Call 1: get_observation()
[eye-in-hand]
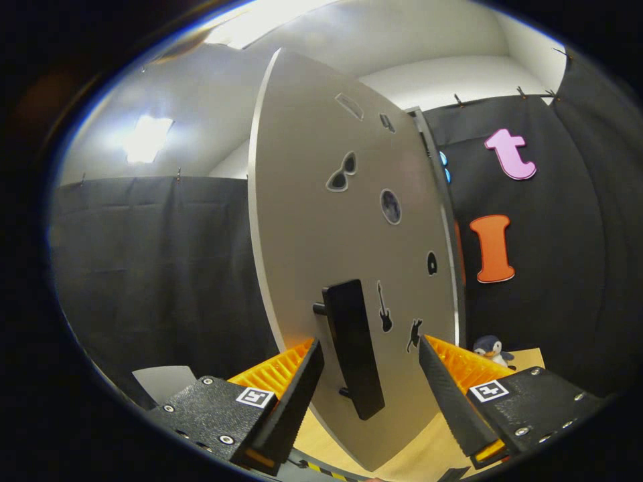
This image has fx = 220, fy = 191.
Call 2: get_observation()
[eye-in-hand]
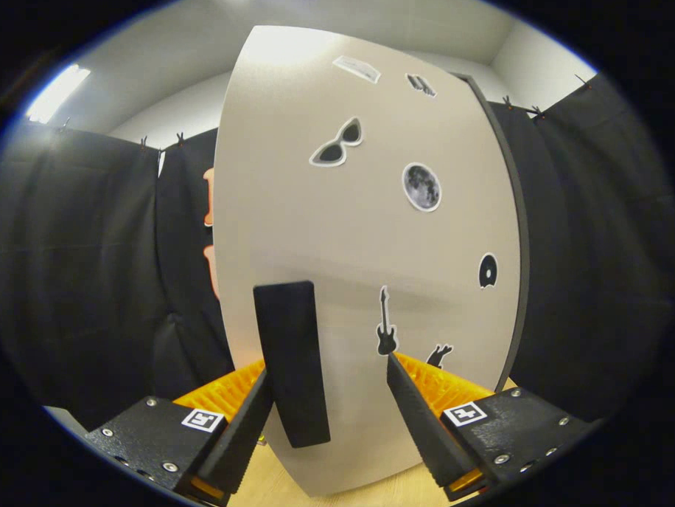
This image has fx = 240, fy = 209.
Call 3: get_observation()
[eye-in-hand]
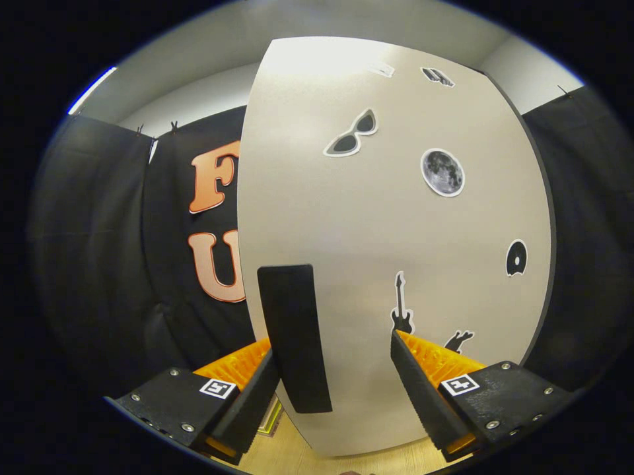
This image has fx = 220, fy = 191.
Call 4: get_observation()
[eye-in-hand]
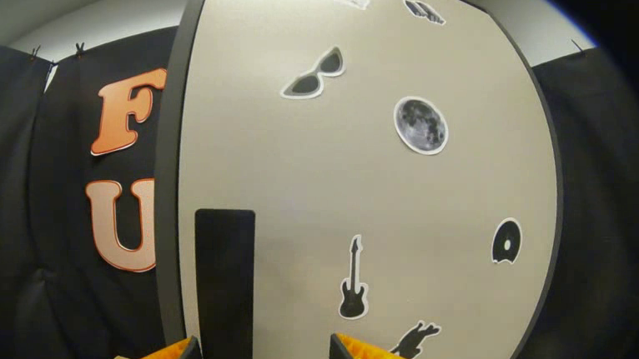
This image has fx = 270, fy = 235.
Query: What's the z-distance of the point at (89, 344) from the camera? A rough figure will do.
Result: From the look of it, the point at (89, 344) is 445 mm from the camera.
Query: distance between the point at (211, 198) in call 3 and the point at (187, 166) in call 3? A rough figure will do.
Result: The distance separating the point at (211, 198) in call 3 and the point at (187, 166) in call 3 is roughly 258 mm.
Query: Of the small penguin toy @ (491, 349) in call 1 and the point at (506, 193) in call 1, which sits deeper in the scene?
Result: As for the small penguin toy @ (491, 349) in call 1 and the point at (506, 193) in call 1, the farther away is the point at (506, 193) in call 1.
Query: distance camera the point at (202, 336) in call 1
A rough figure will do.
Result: Looking through the camera, the point at (202, 336) in call 1 is about 943 mm away.
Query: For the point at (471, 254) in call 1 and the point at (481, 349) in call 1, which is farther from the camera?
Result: Between the point at (471, 254) in call 1 and the point at (481, 349) in call 1, the object deeper in the scene is the point at (471, 254) in call 1.
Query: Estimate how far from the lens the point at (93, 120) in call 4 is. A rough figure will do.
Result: Looking through the camera, the point at (93, 120) in call 4 is about 595 mm away.
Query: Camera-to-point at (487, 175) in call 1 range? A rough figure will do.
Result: From where the picture was taken, the point at (487, 175) in call 1 is about 623 mm away.
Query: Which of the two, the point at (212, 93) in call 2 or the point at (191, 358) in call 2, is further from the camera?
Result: From the camera's viewpoint, the farther of the point at (212, 93) in call 2 and the point at (191, 358) in call 2 is the point at (212, 93) in call 2.
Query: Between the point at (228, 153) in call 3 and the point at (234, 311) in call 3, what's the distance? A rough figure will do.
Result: The real-world distance between the point at (228, 153) in call 3 and the point at (234, 311) in call 3 is approximately 652 mm.
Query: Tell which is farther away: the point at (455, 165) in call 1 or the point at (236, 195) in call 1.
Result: Between the point at (455, 165) in call 1 and the point at (236, 195) in call 1, the more distant from the lens is the point at (236, 195) in call 1.
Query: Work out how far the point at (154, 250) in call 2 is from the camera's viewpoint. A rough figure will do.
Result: The photo places the point at (154, 250) in call 2 at a depth of 810 mm.
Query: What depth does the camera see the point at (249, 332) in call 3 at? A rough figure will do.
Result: From the lens, the point at (249, 332) in call 3 is about 641 mm away.
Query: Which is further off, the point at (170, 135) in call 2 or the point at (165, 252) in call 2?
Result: Out of the point at (170, 135) in call 2 and the point at (165, 252) in call 2, the one further from the camera is the point at (170, 135) in call 2.
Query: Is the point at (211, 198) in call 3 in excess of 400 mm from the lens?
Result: yep
